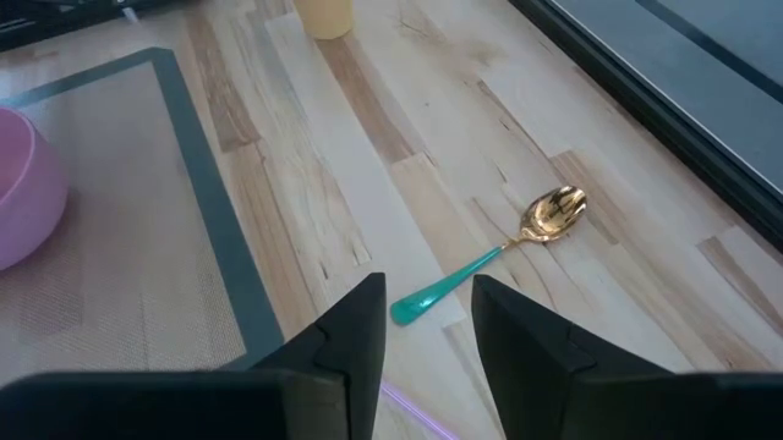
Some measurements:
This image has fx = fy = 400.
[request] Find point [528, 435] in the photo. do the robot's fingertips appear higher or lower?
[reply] Higher
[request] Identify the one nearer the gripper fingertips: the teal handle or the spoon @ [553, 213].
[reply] The teal handle
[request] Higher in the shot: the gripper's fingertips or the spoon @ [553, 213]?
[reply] The spoon @ [553, 213]
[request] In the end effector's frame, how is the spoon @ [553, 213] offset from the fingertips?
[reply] Right 11.1 cm, down 4.3 cm, forward 18.6 cm
